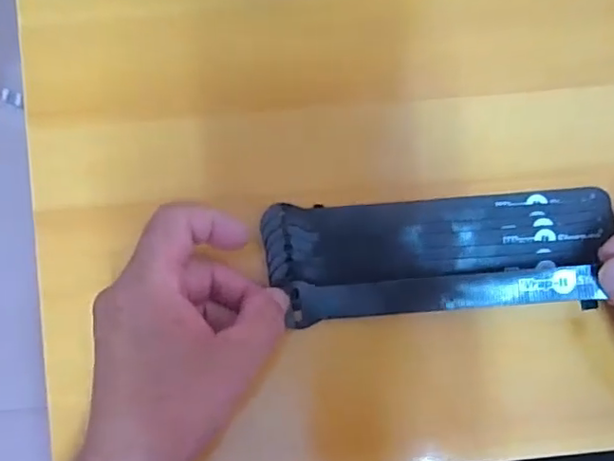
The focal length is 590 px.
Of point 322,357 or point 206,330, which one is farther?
point 322,357

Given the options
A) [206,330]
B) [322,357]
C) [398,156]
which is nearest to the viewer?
[206,330]

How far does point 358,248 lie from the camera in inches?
13.60

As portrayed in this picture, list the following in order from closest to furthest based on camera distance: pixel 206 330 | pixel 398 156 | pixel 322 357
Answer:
pixel 206 330 < pixel 398 156 < pixel 322 357

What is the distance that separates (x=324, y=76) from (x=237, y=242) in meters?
0.12

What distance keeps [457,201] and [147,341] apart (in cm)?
19.2

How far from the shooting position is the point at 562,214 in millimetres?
332

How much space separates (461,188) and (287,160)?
10.5 cm

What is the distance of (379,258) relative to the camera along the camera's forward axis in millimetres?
345

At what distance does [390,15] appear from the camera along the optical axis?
35.6 centimetres

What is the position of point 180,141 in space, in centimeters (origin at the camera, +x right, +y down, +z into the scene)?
(-7.1, -4.9, 35.8)

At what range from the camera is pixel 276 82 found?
36.3 cm

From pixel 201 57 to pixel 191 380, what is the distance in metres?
0.19

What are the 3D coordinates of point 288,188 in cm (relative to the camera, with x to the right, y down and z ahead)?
(-1.0, -2.3, 35.9)

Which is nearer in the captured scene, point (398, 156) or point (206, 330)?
point (206, 330)

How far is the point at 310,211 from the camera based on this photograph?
0.34 metres

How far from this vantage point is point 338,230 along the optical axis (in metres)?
0.34

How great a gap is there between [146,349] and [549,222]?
0.23m

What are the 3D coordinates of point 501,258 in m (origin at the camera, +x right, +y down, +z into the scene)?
(0.115, 0.018, 0.336)

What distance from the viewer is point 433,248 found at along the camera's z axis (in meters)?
0.34

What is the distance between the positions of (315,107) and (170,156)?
0.09 meters

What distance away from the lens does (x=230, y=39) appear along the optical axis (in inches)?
14.22
